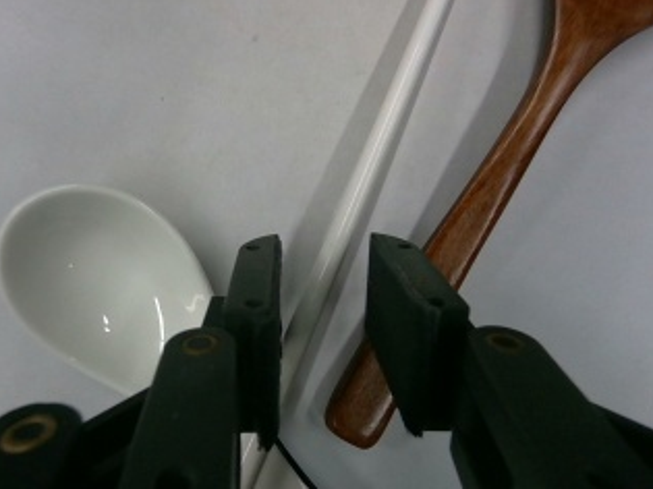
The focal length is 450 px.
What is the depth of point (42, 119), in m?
0.120
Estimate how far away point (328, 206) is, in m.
0.119
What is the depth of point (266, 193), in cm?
11.9
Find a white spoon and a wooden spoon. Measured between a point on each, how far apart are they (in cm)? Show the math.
White spoon: pixel (102, 280), depth ≈ 10.9 cm
Wooden spoon: pixel (600, 17), depth ≈ 10.4 cm
Difference across the image ≈ 13.3 cm
Depth difference = 10.9 - 10.4 = 0.5 cm
Total distance = √(difference across the image² + depth difference²) = √(13.3² + 0.5²) = 13.3 cm
